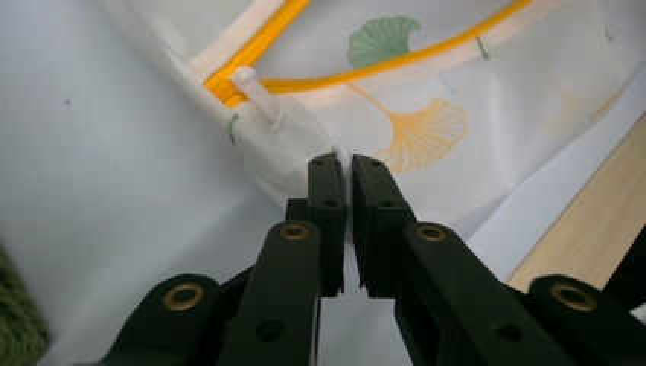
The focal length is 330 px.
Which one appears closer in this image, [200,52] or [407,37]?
[200,52]

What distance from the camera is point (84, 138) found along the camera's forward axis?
12.9 centimetres

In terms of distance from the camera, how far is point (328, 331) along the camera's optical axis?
0.120 metres

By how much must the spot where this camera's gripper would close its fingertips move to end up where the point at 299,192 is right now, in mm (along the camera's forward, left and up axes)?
(0, 18, 4)

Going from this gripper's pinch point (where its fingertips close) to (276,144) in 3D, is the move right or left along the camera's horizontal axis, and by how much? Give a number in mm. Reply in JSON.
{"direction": "left", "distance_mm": 26}

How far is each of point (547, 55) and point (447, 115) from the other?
0.092m

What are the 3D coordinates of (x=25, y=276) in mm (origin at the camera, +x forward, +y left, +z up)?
(109, 99, -31)

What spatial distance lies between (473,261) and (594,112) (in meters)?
0.185

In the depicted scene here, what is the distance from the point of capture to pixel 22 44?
0.137 meters

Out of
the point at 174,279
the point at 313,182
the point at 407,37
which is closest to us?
the point at 174,279

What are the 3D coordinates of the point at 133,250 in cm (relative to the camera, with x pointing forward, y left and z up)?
(11.8, 6.8, -2.4)

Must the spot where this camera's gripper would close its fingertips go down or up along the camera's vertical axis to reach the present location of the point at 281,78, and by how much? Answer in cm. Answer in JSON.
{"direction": "up", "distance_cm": 5.7}

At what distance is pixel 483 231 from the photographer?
5.78 inches

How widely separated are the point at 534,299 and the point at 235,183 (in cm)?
10.7

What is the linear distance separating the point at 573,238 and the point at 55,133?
230 mm

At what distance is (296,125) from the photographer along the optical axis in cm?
12.2

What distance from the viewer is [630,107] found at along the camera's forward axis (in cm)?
19.4

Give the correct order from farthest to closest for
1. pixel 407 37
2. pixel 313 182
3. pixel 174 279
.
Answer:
pixel 407 37, pixel 313 182, pixel 174 279

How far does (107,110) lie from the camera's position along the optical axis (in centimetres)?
13.5

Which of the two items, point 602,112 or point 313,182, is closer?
point 313,182

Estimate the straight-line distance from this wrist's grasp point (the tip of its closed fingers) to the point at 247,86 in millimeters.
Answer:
56

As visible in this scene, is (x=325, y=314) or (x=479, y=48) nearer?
(x=325, y=314)

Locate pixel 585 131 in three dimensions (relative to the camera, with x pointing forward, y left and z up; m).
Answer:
(0.181, -0.145, 0.028)

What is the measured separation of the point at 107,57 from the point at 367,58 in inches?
4.75

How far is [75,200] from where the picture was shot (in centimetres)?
12.0

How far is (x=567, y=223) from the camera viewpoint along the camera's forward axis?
15.9 cm

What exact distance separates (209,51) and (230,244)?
0.248ft
